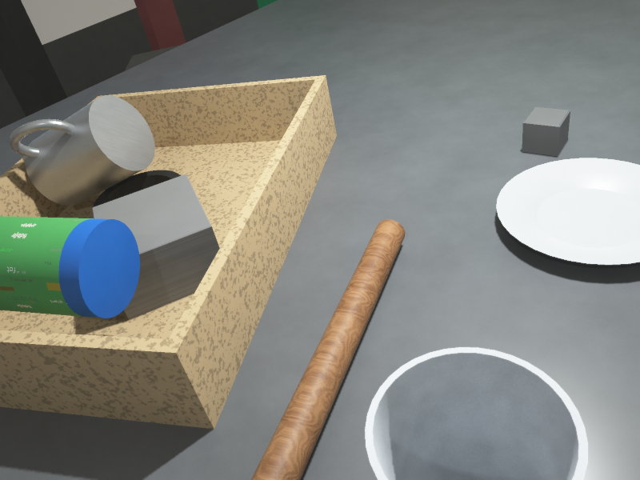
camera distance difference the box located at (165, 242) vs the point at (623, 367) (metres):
0.095
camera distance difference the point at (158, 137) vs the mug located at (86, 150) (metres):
0.176
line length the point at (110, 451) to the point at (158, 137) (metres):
0.447
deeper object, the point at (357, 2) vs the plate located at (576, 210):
point at (357, 2)
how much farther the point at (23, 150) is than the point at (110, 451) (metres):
0.191
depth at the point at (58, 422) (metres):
0.394
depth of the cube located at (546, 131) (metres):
0.534
